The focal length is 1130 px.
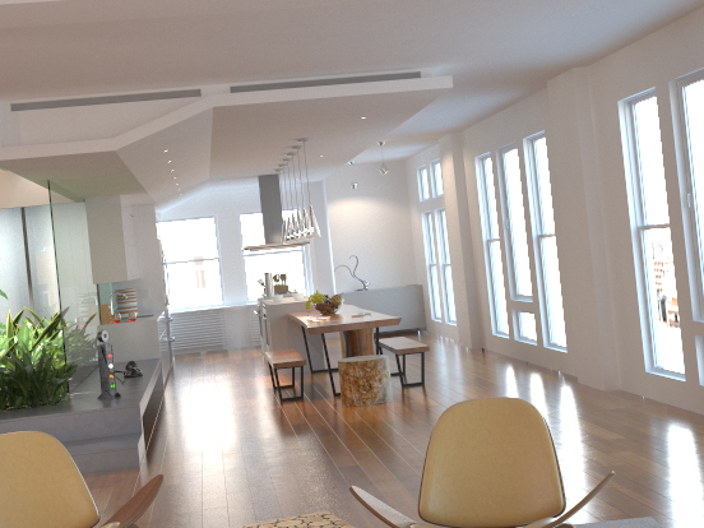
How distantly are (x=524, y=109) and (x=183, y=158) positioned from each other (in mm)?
3424

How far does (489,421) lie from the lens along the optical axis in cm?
450

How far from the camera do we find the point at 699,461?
640 centimetres

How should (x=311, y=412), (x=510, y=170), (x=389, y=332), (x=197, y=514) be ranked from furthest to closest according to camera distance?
(x=389, y=332), (x=510, y=170), (x=311, y=412), (x=197, y=514)

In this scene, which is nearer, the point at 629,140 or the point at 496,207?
the point at 629,140

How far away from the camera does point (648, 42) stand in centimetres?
809

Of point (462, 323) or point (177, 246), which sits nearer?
point (462, 323)

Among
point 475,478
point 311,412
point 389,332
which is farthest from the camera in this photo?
point 389,332

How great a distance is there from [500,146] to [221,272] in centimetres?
713

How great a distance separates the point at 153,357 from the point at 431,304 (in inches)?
213

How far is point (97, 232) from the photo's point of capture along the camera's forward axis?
42.3 ft

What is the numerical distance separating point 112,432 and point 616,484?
13.6 ft

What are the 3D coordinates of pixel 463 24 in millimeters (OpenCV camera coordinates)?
(694, -1489, 6994)

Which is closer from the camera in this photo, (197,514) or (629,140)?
(197,514)

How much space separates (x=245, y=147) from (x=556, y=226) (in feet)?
10.6

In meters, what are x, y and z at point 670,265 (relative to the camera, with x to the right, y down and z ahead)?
(2.35, 0.01, 8.33)

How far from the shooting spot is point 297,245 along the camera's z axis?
50.5 feet

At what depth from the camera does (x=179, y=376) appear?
14359 mm

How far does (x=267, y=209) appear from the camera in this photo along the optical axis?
1557 centimetres

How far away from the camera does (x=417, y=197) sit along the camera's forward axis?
1724 cm

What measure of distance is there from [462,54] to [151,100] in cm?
232

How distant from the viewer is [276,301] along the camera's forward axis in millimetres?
13845

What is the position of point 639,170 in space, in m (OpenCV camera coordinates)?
(2.24, -0.73, 8.78)
